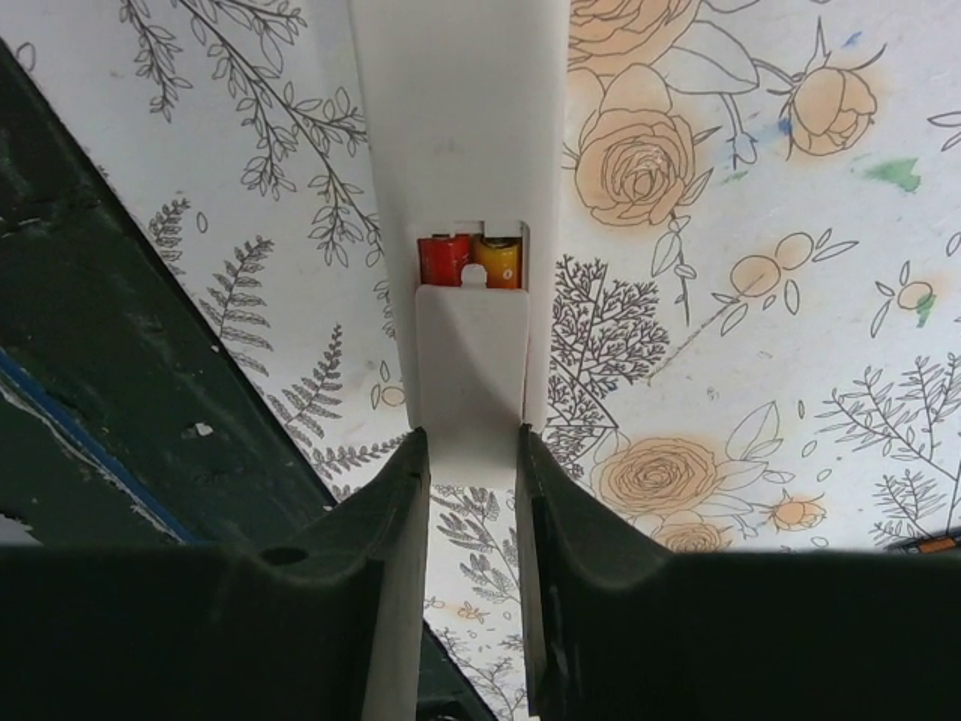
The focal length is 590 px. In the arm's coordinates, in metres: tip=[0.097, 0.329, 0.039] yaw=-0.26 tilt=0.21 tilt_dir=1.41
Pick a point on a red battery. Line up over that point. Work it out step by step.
Red battery: at (445, 256)
Going straight down, the gripper lands at: (475, 442)
Error right in the image ≈ -0.005 m
Error up in the image ≈ 0.051 m
Image right, in the arm's axes = (cos(yaw), sin(yaw)) = (cos(-0.26), sin(-0.26)) = (0.966, -0.257)
Image up, in the arm's axes = (-sin(yaw), cos(yaw)) = (0.257, 0.966)
Move = error right · image right + error up · image up = -0.005 · (0.966, -0.257) + 0.051 · (0.257, 0.966) = (0.008, 0.051) m
Goal = tip + move = (0.097, 0.329) + (0.008, 0.051) = (0.105, 0.380) m
Distance to move = √(0.008² + 0.051²) = 0.052 m
Lined up already (within 0.02 m)? 0.052 ≥ 0.02, so no
